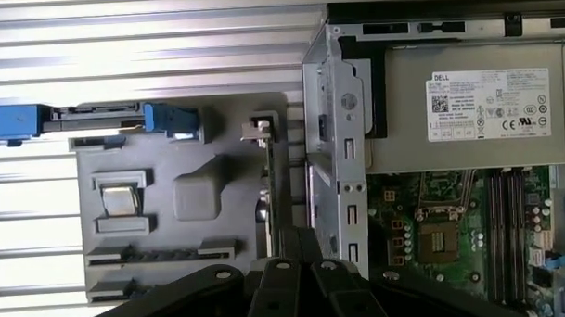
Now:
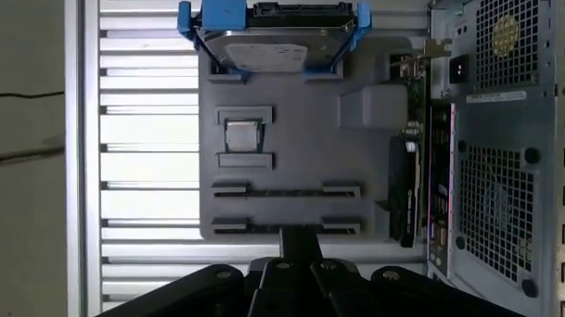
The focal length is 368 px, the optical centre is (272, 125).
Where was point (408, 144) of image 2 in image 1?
[261, 212]
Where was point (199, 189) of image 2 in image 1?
[83, 253]
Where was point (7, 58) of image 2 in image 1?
out of view
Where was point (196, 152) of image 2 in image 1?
[79, 216]
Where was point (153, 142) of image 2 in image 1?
[36, 209]
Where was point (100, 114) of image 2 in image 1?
out of view
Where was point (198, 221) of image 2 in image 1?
[83, 285]
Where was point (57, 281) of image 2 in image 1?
hidden
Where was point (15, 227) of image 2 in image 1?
out of view
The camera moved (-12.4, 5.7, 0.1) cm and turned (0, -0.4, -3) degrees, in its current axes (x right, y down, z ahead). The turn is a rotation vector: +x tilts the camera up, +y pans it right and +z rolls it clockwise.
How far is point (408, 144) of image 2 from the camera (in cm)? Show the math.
In image 1: (261, 212)
Lens distortion: small
Corrected for the turn = (261, 212) rotated by (0, 0.4, 3) degrees = (259, 211)
Shift in x = 259 − 408 = -149 px
Pixels from centre = 259 − 272 = -13 px
Depth = (focal length × move right − pixels from centre × move ahead) / shift = (368 × (-12.4) − (-13) × 0.1) / (-149) = (-4563.2 − (-1.3)) / (-149) = -4561.9 / (-149) = 30.6 cm
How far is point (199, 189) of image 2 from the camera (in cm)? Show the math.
In image 1: (83, 253)
Lens distortion: small
Corrected for the turn = (83, 253) rotated by (0, 0.4, 3) degrees = (80, 243)
Shift in x = 80 − 199 = -119 px
Pixels from centre = 80 − 272 = -192 px
Depth = (focal length × move right − pixels from centre × move ahead) / shift = (368 × (-12.4) − (-192) × 0.1) / (-119) = (-4563.2 − (-19.2)) / (-119) = -4544 / (-119) = 38.2 cm
